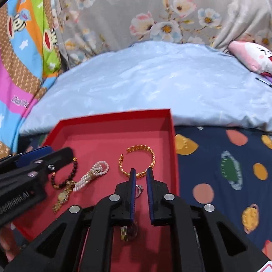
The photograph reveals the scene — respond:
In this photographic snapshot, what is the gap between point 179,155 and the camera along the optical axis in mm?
194

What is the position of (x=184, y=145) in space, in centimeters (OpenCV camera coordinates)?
(8.0, 1.6, 20.4)

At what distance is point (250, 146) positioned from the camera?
0.563 ft

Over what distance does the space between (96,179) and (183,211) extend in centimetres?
15.9

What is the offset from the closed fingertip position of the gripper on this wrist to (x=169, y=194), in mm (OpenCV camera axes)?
(17, -2, -48)

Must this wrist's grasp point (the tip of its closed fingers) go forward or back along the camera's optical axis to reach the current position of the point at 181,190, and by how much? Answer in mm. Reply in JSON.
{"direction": "forward", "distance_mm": 27}

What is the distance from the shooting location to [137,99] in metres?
0.279

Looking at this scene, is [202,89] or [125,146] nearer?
[125,146]

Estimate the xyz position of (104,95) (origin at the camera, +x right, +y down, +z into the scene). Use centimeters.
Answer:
(-8.5, -10.9, 32.7)

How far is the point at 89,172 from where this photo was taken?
18.7 centimetres

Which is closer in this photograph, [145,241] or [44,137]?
[145,241]

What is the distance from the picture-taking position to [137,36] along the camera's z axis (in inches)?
28.66

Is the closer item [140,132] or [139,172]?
[139,172]

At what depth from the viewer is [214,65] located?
1.475 ft

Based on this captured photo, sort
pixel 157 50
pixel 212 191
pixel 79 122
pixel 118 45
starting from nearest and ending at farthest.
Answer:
pixel 212 191 → pixel 79 122 → pixel 157 50 → pixel 118 45

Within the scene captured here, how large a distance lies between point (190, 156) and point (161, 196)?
0.128m

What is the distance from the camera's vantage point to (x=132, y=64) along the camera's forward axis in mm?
522

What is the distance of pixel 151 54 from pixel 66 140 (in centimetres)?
64.3

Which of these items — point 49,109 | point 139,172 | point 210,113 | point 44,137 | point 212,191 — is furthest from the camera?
point 49,109

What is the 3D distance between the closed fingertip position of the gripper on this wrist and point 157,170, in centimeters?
6.2

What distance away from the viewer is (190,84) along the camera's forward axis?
0.306m

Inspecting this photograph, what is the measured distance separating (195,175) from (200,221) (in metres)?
0.116

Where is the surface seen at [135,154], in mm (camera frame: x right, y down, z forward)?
(-1, 31, 211)

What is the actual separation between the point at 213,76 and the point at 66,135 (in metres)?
0.469

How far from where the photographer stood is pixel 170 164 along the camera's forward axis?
0.606 feet

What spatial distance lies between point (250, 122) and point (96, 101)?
0.359m

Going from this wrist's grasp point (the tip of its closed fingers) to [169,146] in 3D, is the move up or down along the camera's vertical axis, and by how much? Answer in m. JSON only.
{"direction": "up", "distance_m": 0.024}
